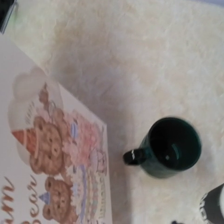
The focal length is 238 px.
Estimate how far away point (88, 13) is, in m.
0.581
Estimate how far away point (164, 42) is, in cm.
56.9
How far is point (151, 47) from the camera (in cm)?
55.4
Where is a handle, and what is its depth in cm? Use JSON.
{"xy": [134, 157], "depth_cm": 35.2}
